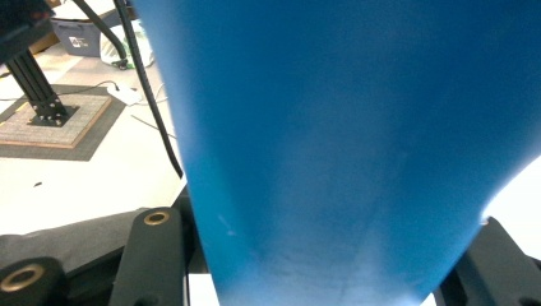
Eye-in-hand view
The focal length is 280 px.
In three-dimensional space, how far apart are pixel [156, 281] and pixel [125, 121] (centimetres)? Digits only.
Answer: 160.4
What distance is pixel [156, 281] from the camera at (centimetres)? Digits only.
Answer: 5.8
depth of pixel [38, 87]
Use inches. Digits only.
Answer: 52.8
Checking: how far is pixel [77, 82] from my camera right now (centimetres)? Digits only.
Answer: 169.2
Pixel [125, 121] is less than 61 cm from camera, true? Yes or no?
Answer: No
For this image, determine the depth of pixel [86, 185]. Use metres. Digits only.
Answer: 1.164
